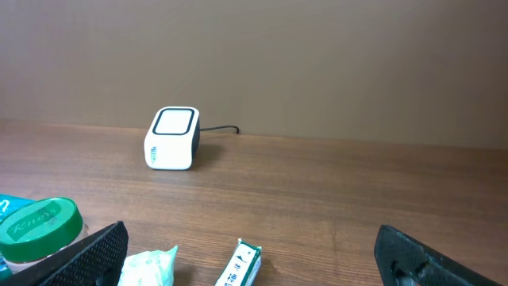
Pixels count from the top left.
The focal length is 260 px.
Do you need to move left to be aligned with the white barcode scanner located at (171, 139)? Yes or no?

yes

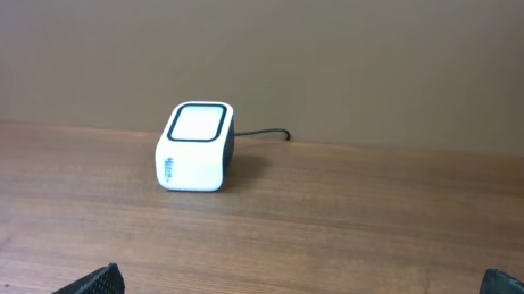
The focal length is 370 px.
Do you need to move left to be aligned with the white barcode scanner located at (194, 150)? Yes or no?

yes

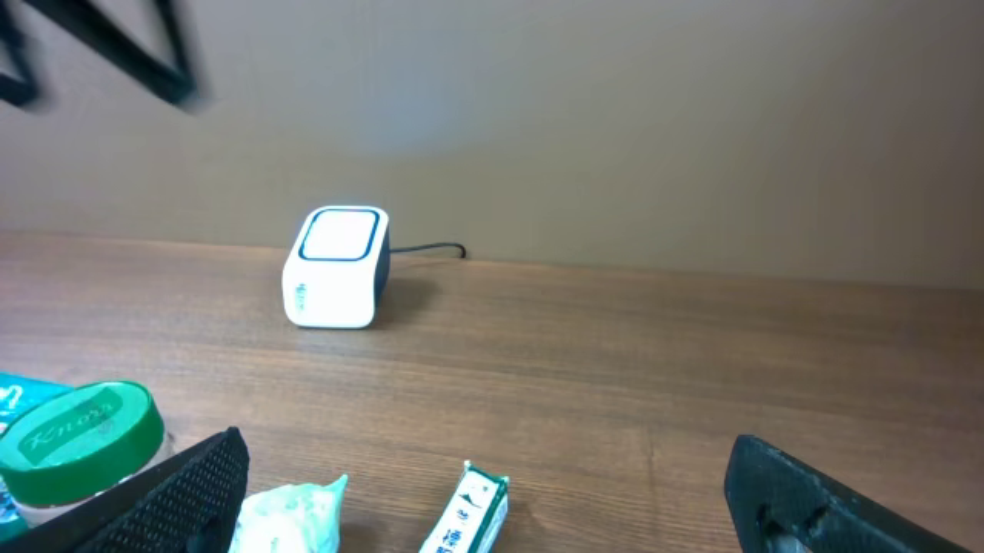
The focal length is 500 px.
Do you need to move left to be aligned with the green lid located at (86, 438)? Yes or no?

yes

